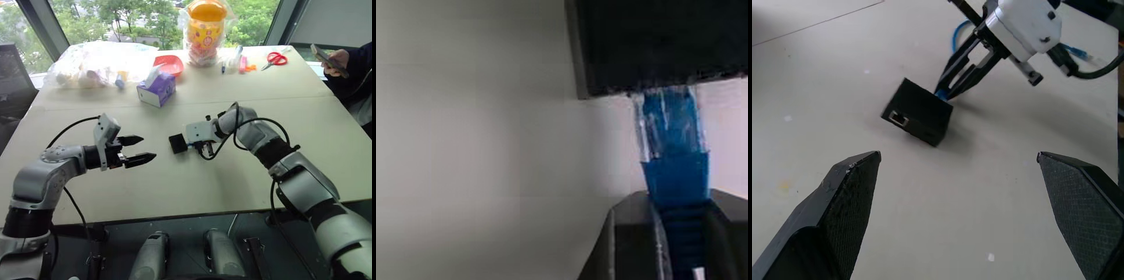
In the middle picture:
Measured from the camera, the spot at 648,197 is 0.09m away.
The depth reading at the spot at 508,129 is 0.10m.
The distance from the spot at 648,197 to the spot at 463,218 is 0.04m.
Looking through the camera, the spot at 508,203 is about 0.10m away.
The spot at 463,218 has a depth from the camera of 0.10m.
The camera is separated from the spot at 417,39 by 0.10m.
